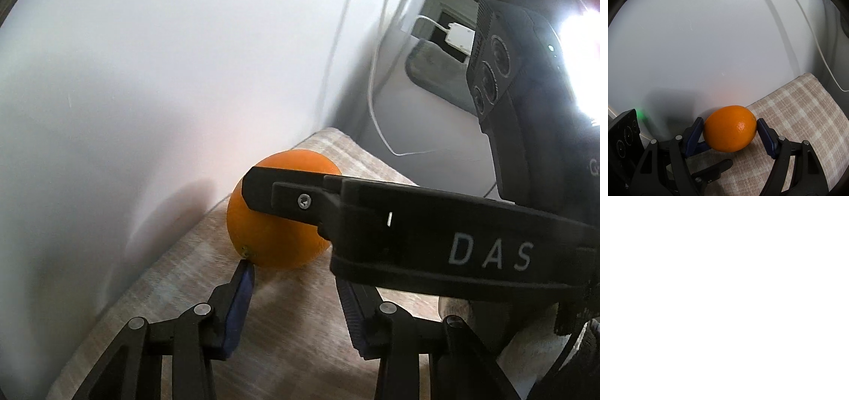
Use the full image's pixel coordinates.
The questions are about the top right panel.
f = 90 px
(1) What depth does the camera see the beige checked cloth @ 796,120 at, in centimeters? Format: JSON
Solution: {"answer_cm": 9.9}
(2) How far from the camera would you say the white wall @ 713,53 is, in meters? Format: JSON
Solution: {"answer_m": 0.088}
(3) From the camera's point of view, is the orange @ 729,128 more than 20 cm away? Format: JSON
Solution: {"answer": false}
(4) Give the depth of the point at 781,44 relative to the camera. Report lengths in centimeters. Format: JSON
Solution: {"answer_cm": 9.8}
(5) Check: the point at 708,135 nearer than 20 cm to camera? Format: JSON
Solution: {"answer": true}
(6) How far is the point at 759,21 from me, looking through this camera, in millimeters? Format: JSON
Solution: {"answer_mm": 73}
